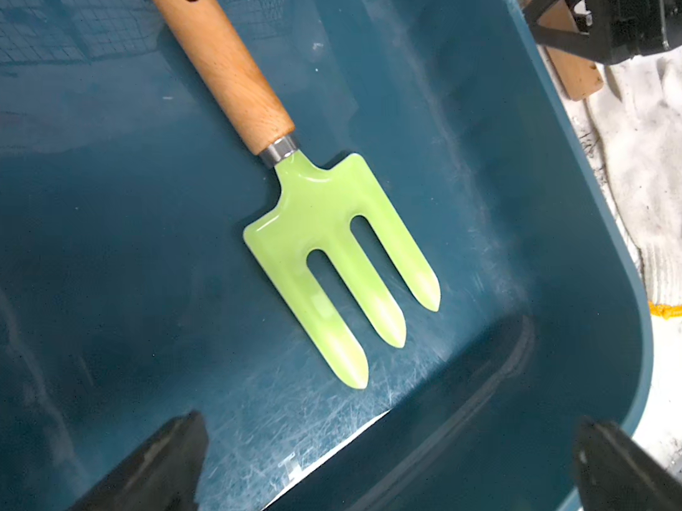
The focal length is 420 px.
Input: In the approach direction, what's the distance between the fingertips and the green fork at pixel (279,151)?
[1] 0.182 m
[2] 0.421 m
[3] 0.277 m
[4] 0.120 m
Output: 4
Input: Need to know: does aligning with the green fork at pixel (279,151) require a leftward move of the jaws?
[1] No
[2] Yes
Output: 2
